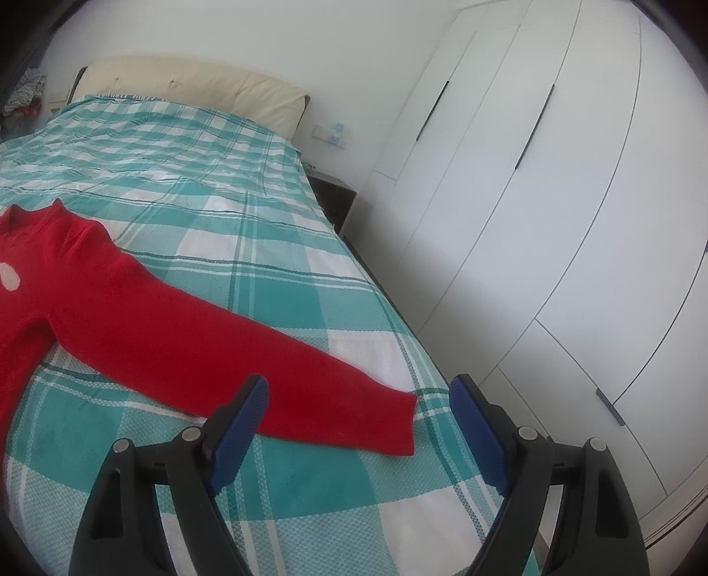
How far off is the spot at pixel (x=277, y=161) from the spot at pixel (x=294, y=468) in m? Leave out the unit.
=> 1.191
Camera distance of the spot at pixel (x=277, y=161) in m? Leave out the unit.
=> 1.040
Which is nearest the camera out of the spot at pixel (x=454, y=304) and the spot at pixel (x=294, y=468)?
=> spot at pixel (x=294, y=468)
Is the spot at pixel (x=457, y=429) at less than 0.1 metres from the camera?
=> no
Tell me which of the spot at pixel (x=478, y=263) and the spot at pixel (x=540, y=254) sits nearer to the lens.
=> spot at pixel (x=540, y=254)
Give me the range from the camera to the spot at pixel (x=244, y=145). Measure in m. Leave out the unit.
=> 1.052
